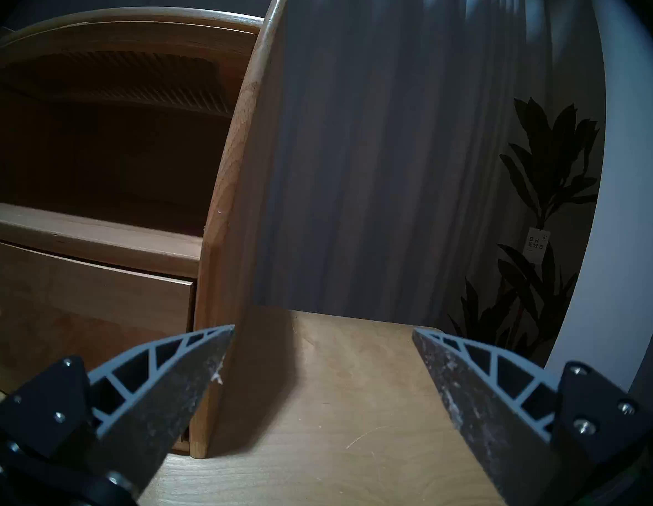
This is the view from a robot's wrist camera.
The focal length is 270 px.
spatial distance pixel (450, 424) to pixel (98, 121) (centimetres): 68
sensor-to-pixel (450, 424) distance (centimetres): 30
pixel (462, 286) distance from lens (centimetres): 122
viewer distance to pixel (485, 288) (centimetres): 124
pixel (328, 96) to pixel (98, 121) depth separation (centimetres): 63
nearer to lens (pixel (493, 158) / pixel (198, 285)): pixel (198, 285)
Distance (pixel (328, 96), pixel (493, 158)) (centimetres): 77
